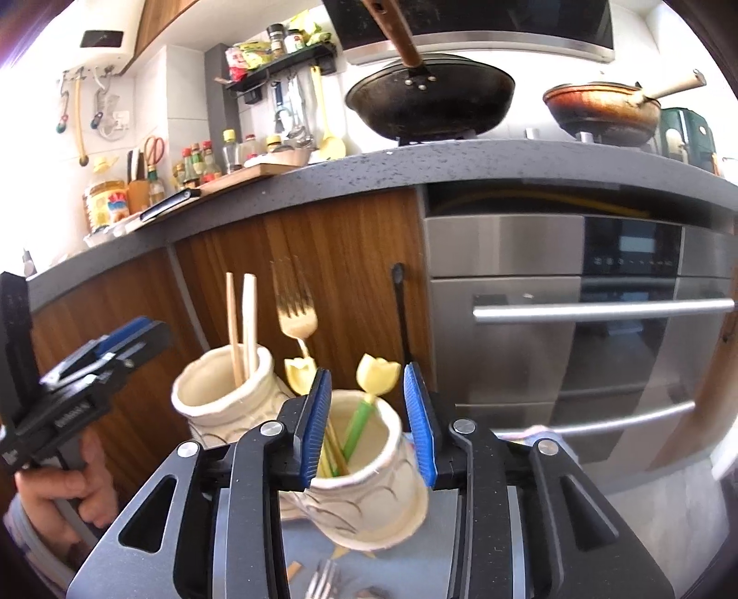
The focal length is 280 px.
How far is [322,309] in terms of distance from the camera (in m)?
0.411

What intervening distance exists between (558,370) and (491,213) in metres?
0.248

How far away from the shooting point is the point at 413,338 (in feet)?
1.269

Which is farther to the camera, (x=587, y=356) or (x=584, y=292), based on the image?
(x=587, y=356)

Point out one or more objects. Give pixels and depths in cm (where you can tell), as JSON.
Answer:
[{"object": "silver fork", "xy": [323, 583]}, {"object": "steel oven", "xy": [577, 346], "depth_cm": 31.9}]

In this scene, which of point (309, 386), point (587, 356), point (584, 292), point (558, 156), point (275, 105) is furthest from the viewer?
point (275, 105)

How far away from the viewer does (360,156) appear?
0.278 metres

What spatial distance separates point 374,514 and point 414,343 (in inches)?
10.55

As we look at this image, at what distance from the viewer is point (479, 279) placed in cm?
32.7

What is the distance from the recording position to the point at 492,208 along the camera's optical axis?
12.00 inches

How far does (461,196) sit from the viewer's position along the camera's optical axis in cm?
32.2

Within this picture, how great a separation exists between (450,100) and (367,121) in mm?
187

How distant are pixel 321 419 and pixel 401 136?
0.540m

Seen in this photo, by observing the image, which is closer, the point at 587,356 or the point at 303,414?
the point at 303,414

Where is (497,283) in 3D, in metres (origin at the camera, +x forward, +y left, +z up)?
(0.321, -0.156, 0.026)

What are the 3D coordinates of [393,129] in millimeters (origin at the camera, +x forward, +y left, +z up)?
(469, -45, 336)

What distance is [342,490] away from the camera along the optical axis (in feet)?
0.427

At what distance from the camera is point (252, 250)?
15.86 inches
